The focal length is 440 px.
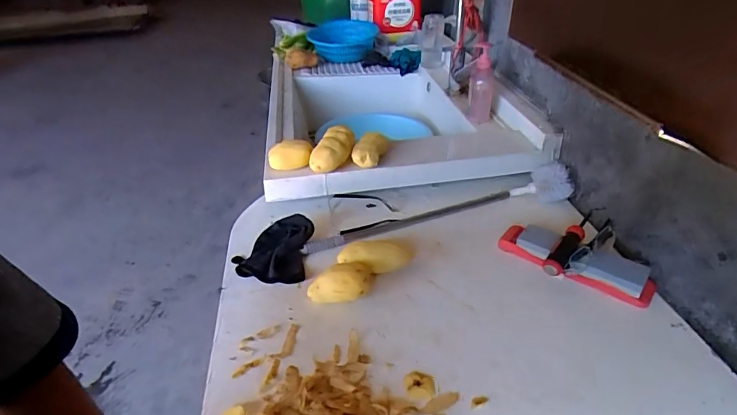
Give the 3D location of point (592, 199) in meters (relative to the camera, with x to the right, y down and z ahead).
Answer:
(0.424, -0.016, 0.832)

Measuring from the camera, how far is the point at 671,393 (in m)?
0.557

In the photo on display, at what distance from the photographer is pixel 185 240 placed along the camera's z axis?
2.134m

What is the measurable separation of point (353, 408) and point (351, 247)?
0.273m

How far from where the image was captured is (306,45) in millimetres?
1478

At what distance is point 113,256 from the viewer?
210.8 centimetres

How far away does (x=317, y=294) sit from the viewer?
27.55 inches

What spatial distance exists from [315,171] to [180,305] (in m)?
1.205

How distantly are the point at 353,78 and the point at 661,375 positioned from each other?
1.204 m

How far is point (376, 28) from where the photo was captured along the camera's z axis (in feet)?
5.112

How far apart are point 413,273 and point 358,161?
0.259 m

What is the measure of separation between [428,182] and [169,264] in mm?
1587

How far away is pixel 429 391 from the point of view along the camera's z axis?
570mm

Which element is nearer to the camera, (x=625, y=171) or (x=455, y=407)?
(x=455, y=407)

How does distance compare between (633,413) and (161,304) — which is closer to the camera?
(633,413)

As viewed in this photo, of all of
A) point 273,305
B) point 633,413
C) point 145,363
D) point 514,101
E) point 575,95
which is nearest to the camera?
point 633,413

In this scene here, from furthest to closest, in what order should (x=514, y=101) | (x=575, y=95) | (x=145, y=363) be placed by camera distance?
(x=145, y=363) → (x=514, y=101) → (x=575, y=95)

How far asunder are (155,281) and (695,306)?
78.84 inches

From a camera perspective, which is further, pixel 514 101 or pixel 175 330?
pixel 175 330

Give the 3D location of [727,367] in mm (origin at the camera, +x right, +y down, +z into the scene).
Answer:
(481, 214, 589)

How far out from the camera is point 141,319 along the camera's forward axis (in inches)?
70.06

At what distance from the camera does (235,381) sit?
596 mm

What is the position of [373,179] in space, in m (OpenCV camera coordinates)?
(0.011, -0.056, 0.897)
